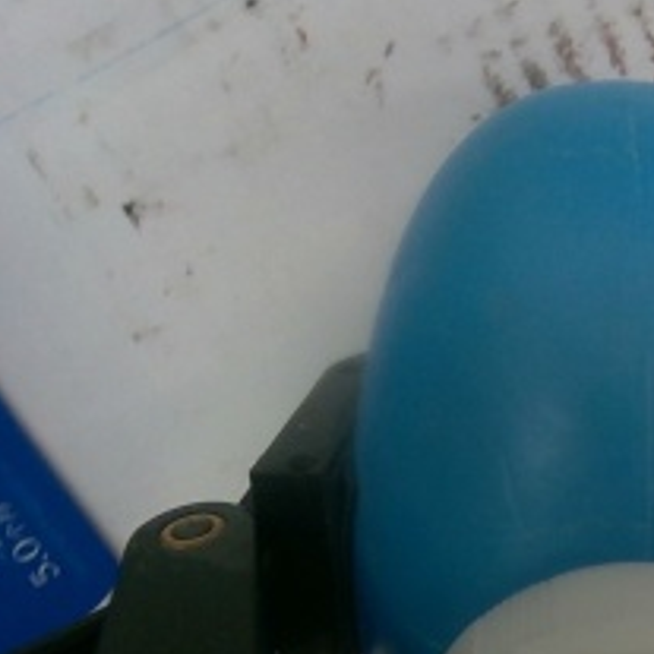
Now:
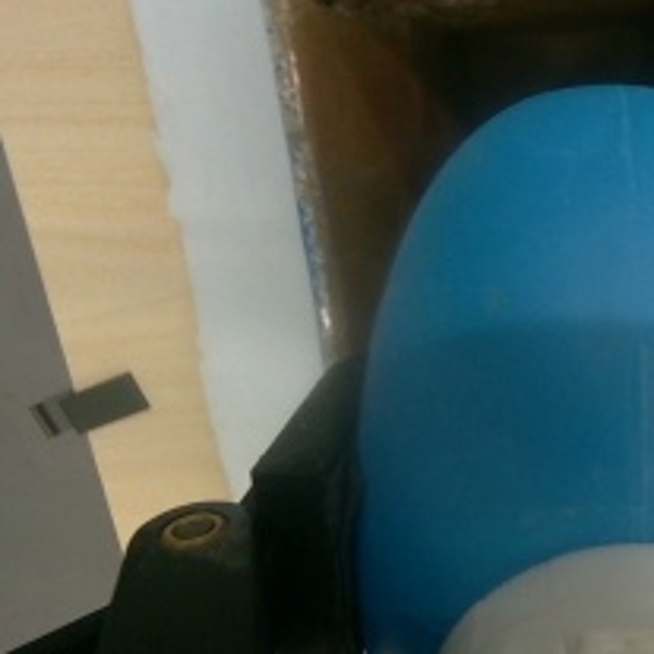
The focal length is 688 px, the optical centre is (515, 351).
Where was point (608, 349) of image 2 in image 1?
moved
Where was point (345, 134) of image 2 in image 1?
out of view
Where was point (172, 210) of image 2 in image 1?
out of view
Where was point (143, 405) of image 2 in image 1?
out of view
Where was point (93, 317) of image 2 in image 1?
out of view
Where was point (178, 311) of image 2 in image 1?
out of view
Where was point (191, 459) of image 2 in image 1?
out of view
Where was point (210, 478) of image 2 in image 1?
out of view
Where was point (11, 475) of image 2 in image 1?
out of view
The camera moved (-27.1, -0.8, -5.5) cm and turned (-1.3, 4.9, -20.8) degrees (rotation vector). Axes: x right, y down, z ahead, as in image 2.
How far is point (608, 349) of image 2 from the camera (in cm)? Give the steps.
Same point in image 1: it moved, so can't triangulate
Depth ≈ 7.1 cm
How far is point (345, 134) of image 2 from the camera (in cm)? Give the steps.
Same point in image 1: out of view, so can't triangulate
Depth ≈ 13.5 cm
